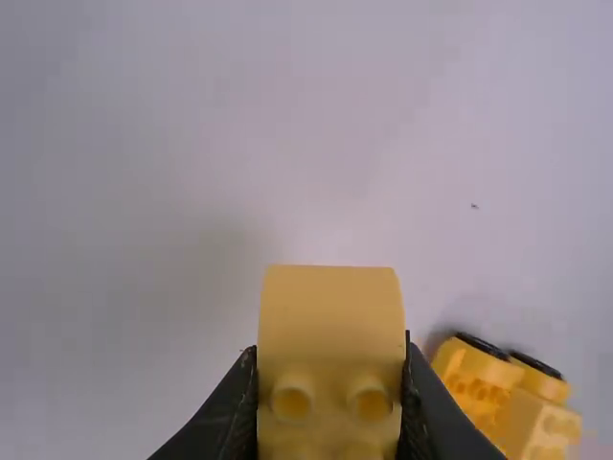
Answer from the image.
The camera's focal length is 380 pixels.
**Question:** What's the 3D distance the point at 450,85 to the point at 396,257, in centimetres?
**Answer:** 8.2 cm

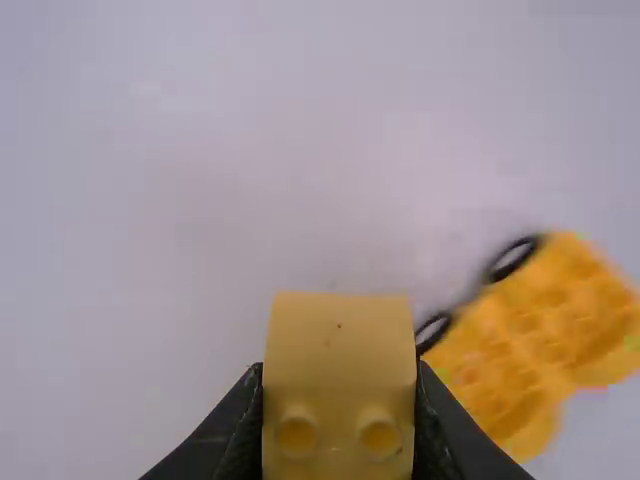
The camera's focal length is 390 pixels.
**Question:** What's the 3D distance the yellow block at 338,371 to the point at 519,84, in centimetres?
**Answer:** 16.3 cm

